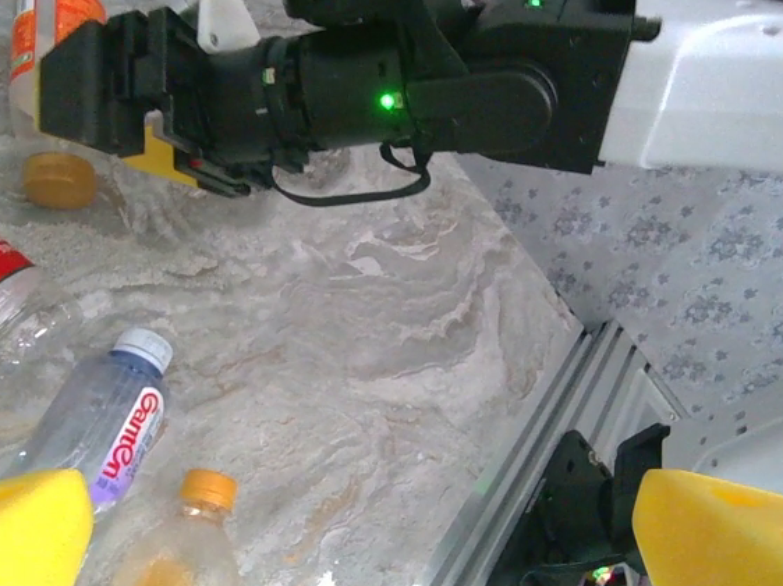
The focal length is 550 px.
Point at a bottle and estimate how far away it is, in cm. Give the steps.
Location: (98, 430)
Opposite edges: (61, 393), (151, 443)
Span in pixels = sqrt((151 - 61)**2 + (443 - 393)**2) = 103 px
True span ~ 5.2 cm
Distance from the camera = focal length * true span / span in pixels = 550 * 5.2 / 103 = 27.8 cm
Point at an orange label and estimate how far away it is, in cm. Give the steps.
Location: (78, 6)
Opposite edges: (56, 10), (105, 10)
Span in pixels = 105 - 56 = 49 px
True span ~ 3.4 cm
Distance from the camera = focal length * true span / span in pixels = 550 * 3.4 / 49 = 38.2 cm
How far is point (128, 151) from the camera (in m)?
0.26
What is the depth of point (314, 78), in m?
0.24
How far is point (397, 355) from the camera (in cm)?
47.0
